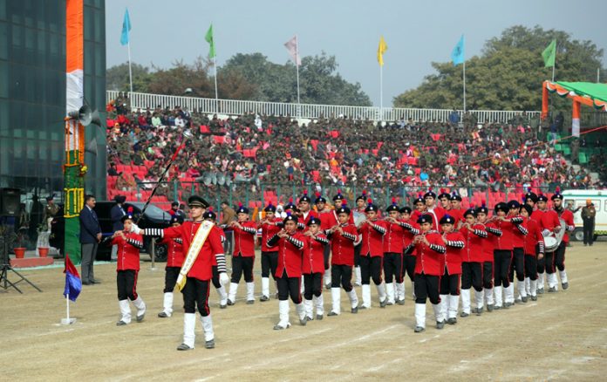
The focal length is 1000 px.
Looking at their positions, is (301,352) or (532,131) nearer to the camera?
(301,352)

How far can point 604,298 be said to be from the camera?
2022cm

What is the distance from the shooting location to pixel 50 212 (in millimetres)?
32875

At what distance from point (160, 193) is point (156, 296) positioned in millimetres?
14914

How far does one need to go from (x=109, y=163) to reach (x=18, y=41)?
7.20m

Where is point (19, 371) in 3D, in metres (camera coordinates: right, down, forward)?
(-3.32, 2.12, 11.68)

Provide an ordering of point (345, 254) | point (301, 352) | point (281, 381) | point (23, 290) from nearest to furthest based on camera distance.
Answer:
point (281, 381), point (301, 352), point (345, 254), point (23, 290)

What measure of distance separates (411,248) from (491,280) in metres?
2.89

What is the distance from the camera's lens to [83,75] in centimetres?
3588

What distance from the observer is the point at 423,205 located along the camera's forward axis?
19766 mm

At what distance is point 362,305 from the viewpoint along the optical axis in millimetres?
18719

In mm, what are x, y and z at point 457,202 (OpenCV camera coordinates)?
(3088, 236, 20016)

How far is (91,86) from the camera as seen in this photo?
39031mm

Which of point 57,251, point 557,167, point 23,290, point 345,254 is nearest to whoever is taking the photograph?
point 345,254

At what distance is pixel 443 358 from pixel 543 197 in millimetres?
10154

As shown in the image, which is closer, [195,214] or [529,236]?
[195,214]

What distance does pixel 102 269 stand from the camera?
1112 inches

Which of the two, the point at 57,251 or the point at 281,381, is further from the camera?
the point at 57,251

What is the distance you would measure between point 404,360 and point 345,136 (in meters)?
41.1

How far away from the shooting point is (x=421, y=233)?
15766mm

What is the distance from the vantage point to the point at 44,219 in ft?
112

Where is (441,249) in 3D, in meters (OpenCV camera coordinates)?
(2.14, 0.91, 15.48)

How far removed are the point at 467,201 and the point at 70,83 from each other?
805 inches
